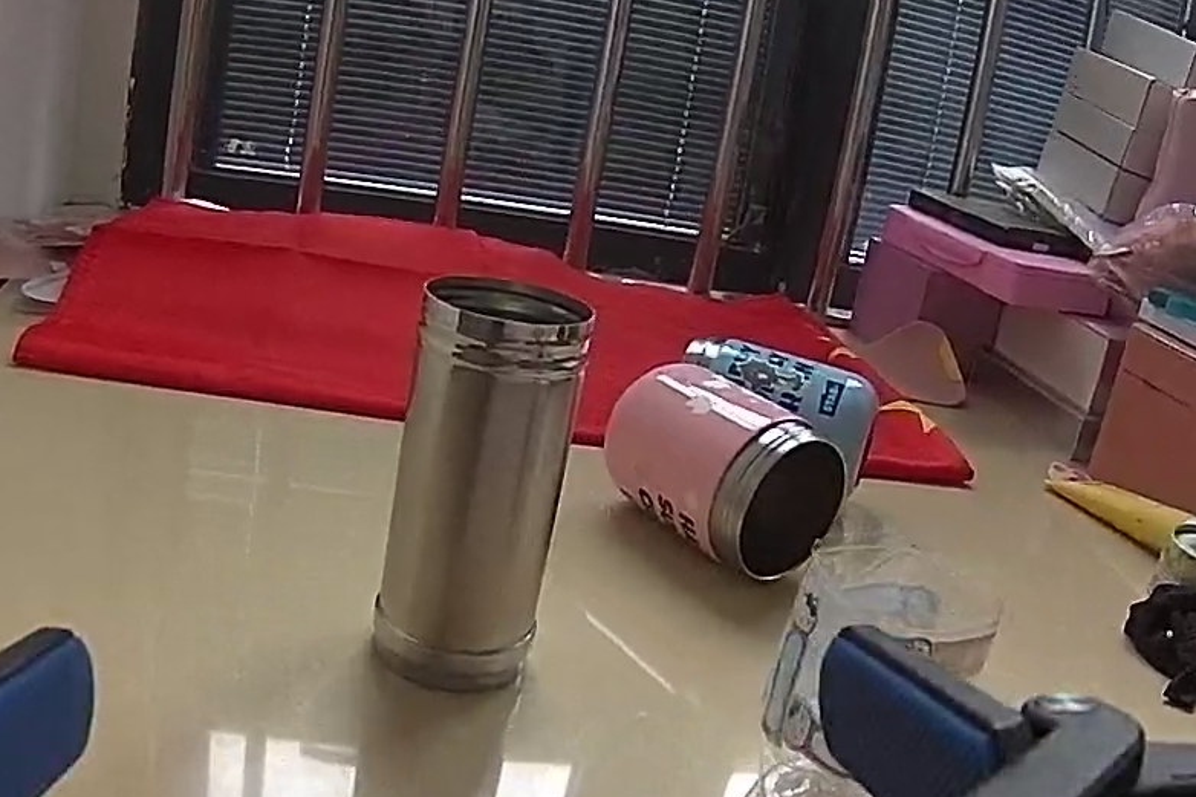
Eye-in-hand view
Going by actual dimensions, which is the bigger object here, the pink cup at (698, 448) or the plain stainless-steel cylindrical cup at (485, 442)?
the plain stainless-steel cylindrical cup
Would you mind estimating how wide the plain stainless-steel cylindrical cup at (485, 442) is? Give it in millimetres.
62mm
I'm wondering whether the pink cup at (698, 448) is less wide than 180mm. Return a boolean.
true
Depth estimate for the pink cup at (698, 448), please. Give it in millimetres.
565mm
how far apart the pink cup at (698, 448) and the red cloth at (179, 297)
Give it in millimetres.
416mm
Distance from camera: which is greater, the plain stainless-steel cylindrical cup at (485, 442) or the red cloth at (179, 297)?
the red cloth
